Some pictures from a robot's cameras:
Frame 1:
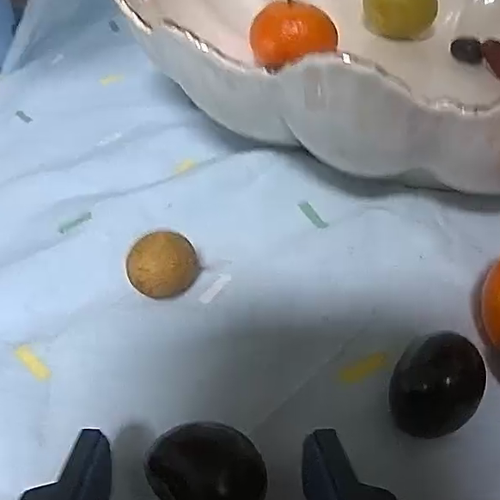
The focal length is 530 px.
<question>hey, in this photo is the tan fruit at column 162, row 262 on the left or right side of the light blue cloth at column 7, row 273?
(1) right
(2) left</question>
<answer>1</answer>
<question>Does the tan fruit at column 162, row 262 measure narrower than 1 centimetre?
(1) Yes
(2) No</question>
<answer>2</answer>
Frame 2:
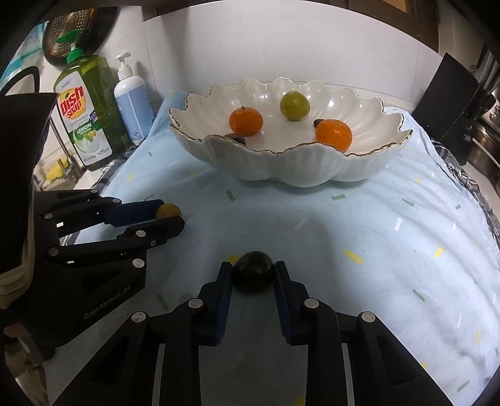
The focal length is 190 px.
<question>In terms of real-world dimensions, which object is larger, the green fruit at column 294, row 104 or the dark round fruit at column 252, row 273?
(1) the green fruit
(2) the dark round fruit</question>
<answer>1</answer>
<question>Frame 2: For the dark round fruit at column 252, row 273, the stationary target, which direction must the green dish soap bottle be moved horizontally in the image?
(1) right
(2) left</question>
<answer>1</answer>
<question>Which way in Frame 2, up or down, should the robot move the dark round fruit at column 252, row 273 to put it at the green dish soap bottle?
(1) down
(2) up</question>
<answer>2</answer>
